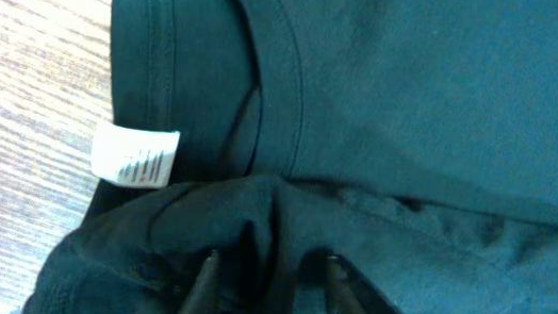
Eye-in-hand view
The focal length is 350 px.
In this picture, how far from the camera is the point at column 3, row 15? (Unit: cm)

14.4 centimetres.

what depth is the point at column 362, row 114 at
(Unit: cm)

16.0 centimetres.

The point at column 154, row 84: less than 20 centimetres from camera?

Yes.

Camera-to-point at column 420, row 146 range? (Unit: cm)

17.0 centimetres.

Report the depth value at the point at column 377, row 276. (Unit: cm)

14.0 centimetres.

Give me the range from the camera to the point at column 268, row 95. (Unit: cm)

15.4 centimetres.

